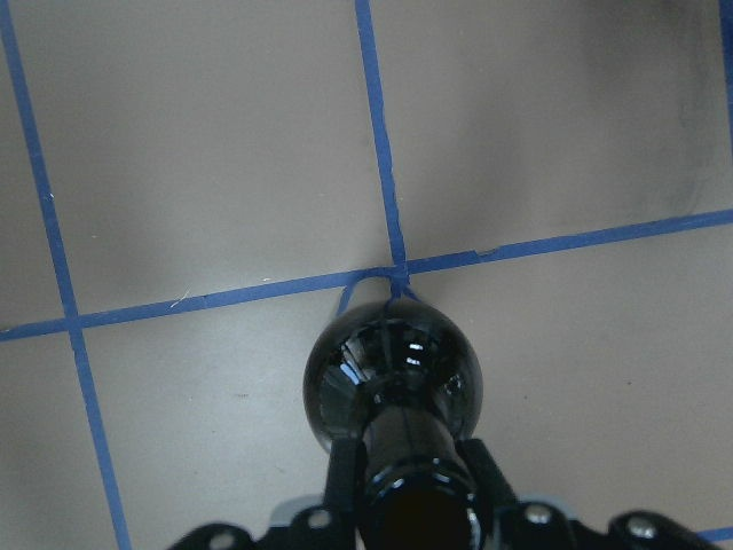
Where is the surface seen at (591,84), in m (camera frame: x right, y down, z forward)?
(0.150, -0.129, 0.363)

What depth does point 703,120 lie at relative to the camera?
366mm

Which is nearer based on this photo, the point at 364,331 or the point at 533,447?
the point at 364,331

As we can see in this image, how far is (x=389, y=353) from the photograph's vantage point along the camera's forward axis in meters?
0.206

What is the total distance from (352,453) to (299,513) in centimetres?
3.4

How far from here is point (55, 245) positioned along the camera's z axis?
1.246ft

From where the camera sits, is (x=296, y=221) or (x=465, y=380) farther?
(x=296, y=221)

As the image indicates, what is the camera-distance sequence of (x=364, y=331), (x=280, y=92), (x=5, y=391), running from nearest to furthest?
(x=364, y=331), (x=280, y=92), (x=5, y=391)

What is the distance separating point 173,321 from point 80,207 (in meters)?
0.104

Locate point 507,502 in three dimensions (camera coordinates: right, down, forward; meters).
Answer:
(0.030, 0.052, 0.119)

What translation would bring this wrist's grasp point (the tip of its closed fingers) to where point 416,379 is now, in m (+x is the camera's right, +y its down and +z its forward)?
(0.006, -0.019, 0.041)

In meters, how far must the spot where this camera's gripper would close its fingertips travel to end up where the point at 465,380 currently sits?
0.065

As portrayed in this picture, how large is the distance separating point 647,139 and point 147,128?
1.146 feet

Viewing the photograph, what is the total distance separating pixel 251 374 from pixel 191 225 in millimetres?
116

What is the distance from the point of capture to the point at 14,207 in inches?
14.84

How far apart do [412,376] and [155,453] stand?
0.284m

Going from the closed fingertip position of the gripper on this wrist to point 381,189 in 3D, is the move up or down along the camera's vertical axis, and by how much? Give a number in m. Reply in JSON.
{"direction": "up", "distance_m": 0.118}

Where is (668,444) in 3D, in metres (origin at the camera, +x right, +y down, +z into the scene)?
(0.221, 0.129, 0.394)

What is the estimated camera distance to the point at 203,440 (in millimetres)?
397

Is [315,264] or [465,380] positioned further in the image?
[315,264]

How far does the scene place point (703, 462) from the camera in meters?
0.396

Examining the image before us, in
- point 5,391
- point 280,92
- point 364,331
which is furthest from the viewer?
point 5,391

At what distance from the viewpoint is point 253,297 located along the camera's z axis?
1.256 ft

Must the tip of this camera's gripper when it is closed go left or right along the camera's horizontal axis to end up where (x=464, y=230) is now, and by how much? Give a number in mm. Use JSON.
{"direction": "right", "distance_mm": 54}

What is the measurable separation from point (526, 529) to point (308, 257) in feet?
0.951

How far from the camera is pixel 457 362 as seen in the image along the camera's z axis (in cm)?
21.7

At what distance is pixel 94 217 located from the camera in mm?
377
